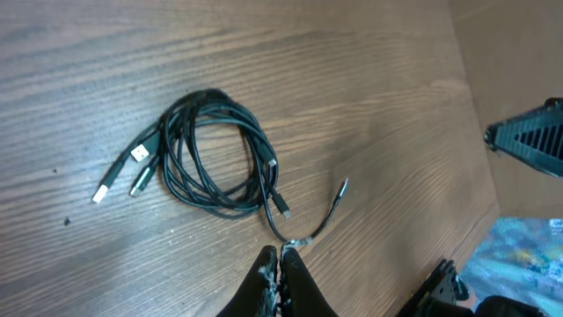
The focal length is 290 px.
distance the surface at (x=219, y=284) and the surface at (x=355, y=246) ~22.8 cm.
The surface at (x=293, y=84) or the surface at (x=159, y=260), which one's closer? The surface at (x=159, y=260).
Depth check: is the surface at (x=355, y=246) in front of the surface at (x=472, y=82) from the camera's point of view? Yes.
What is the depth value of the surface at (x=45, y=300)? ~21.7 cm.
ok so the surface at (x=453, y=49) and the surface at (x=219, y=284), which one is further away from the camera in this shot The surface at (x=453, y=49).
How far is it from the surface at (x=453, y=49) over to the surface at (x=159, y=260)? ~89.2 cm.
